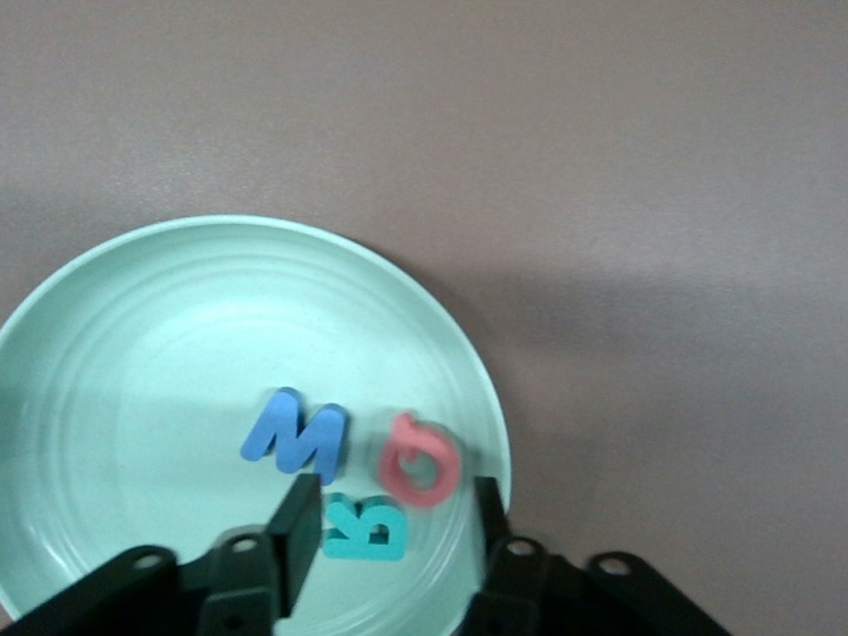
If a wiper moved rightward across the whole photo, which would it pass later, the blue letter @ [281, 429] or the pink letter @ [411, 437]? the pink letter
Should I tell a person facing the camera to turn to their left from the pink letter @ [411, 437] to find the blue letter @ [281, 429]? no
